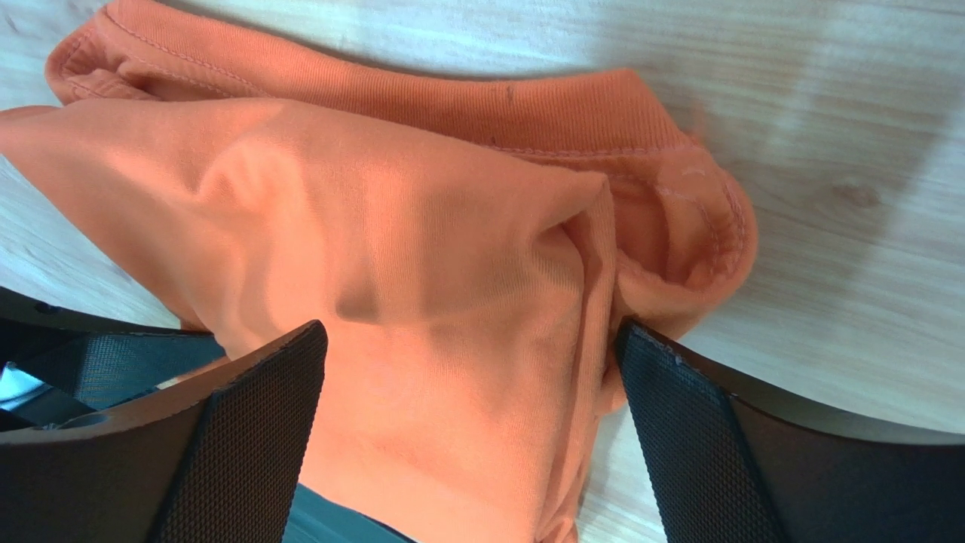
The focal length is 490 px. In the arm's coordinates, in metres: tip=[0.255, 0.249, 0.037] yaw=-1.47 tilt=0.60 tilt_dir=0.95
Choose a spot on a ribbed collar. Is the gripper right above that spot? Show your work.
Ribbed collar: pixel (589, 96)
Going straight down, the gripper lands at: (474, 325)
Offset right in the picture ≈ 0.025 m
Offset up in the picture ≈ 0.066 m
Picture right, in the arm's axes = (cos(yaw), sin(yaw)) = (cos(-1.47), sin(-1.47)) = (0.101, -0.995)
Picture up, in the arm's axes = (-sin(yaw), cos(yaw)) = (0.995, 0.101)
Move = offset right × picture right + offset up × picture up = 0.025 × (0.101, -0.995) + 0.066 × (0.995, 0.101) = (0.068, -0.018) m
New position = tip + move = (0.255, 0.249) + (0.068, -0.018) = (0.323, 0.231) m
Length of the move = √(0.068² + (-0.018)²) = 0.070 m
Lined up (within 0.02 m)? 0.070 ≥ 0.02, so no
